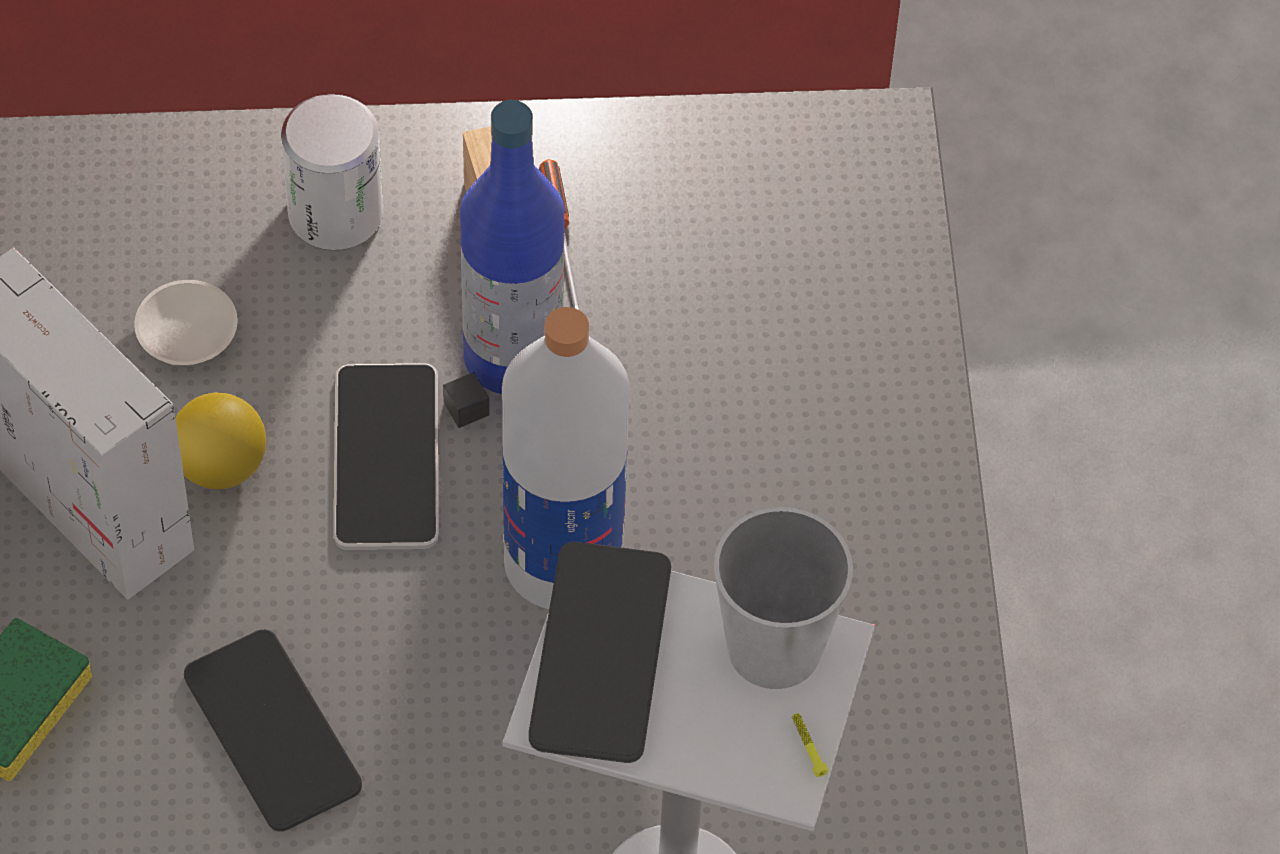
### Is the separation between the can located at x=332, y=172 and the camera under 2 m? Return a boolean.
false

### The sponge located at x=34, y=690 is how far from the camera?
It's roughly 2.76 m from the lens.

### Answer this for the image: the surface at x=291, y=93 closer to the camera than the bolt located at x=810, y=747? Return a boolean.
false

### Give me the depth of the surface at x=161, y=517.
Close to 2.78 m.

